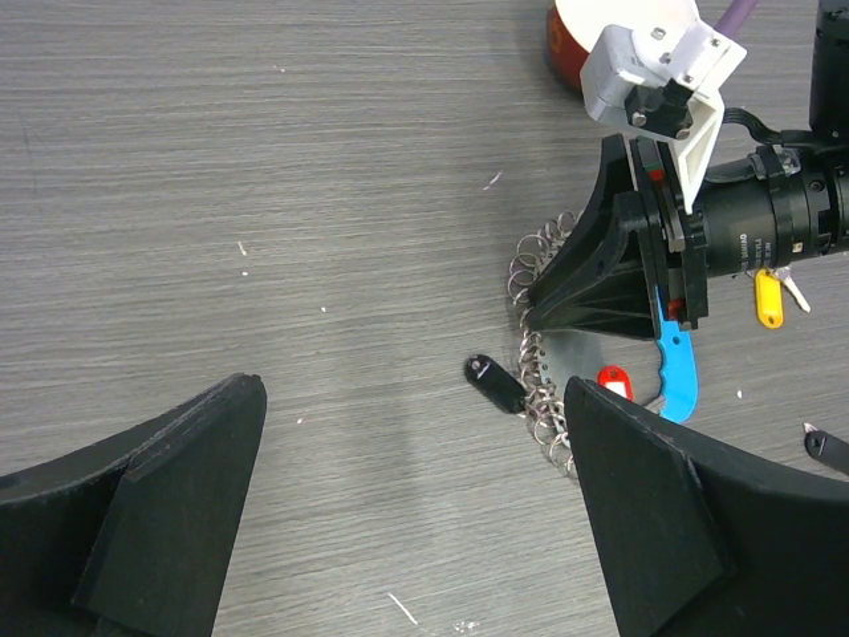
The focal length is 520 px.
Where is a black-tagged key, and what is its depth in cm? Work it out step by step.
Pixel: (494, 381)
Opposite edges: (467, 359), (524, 408)
Size in the image = √((524 - 467)² + (408 - 359)²) = 75 px
Real size ≈ 4.9 cm
Depth = focal length × real size / size in the image = 520 × 4.9 / 75 = 34.0 cm
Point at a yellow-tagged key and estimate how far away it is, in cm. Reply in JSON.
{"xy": [767, 285], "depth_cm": 40.5}
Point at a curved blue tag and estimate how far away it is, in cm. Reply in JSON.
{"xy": [679, 374], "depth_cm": 36.9}
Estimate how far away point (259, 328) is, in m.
0.33
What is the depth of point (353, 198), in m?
0.36
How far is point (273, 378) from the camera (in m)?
0.32
